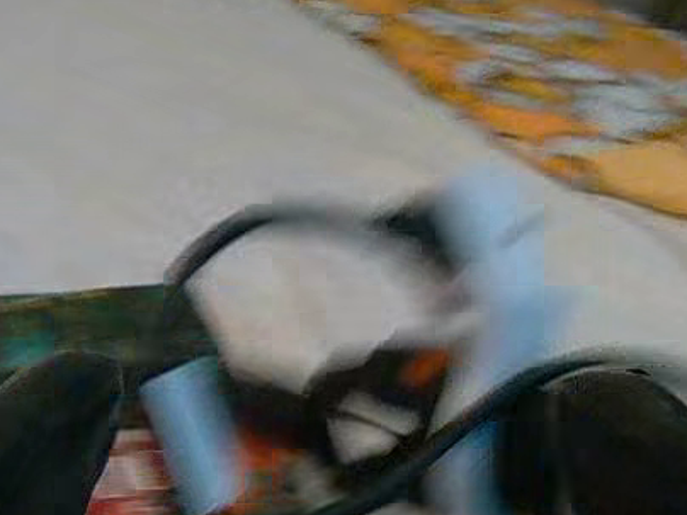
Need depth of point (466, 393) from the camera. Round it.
21 cm
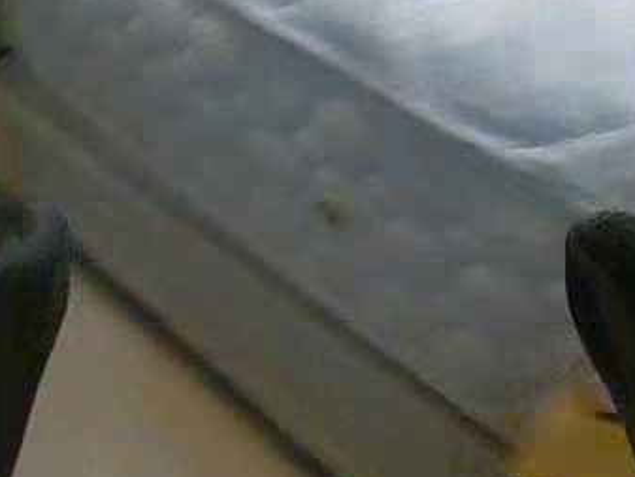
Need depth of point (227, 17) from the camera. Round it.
54 cm
